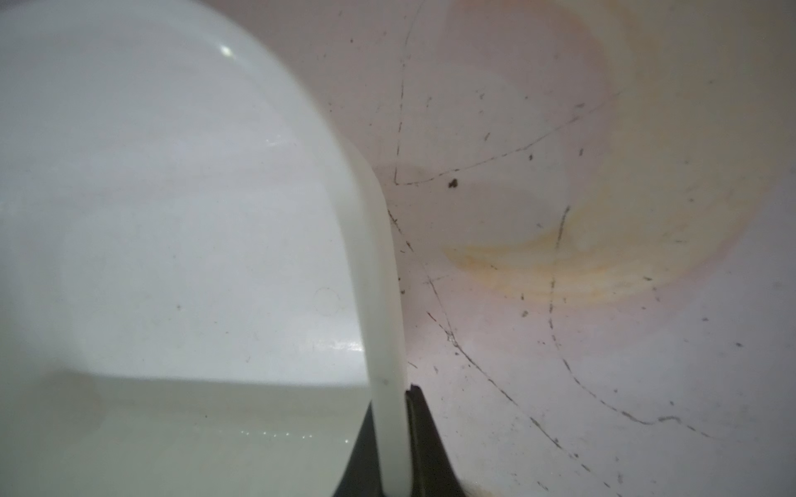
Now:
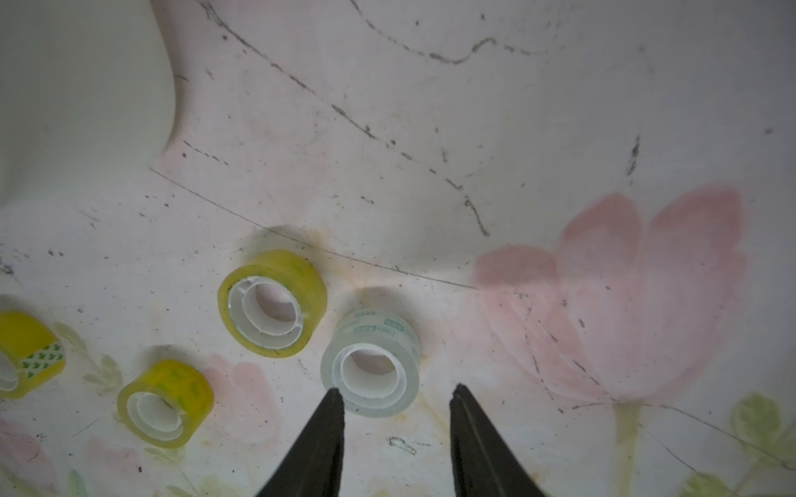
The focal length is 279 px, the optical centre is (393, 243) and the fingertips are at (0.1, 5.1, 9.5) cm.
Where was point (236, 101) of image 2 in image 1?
[451, 391]
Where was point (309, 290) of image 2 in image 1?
out of view
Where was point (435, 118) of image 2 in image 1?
[617, 452]
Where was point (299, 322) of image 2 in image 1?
out of view
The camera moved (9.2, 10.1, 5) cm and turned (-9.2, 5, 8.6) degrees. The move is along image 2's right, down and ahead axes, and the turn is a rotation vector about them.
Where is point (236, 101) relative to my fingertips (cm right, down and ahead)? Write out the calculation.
Match in image 1: (451, 391)
Lens distortion: small, but non-square pixels can throw off triangulation
Estimated depth ≈ 11.6 cm
Right of the camera ≈ -6.6 cm
Down from the camera ≈ -5.5 cm
From the fingertips = (right, down, depth) - fingertips = (-6.6, -5.5, 11.6) - (0.1, 5.1, 9.5) = (-6.7, -10.6, 2.1) cm
Would the fingertips close on that exact spot? no
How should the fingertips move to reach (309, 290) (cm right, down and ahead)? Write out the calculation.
Match in image 1: out of view, so can't triangulate
Estimated depth ≈ 12.6 cm
Right of the camera = (x - centre x) · depth / focal length = (309 - 393) · 12.6 / 279 = -3.8 cm
Down from the camera = (y - centre y) · depth / focal length = (290 - 243) · 12.6 / 279 = 2.1 cm
From the fingertips = (right, down, depth) - fingertips = (-3.8, 2.1, 12.6) - (0.1, 5.1, 9.5) = (-3.9, -3.0, 3.1) cm
Would the fingertips close on that exact spot? no
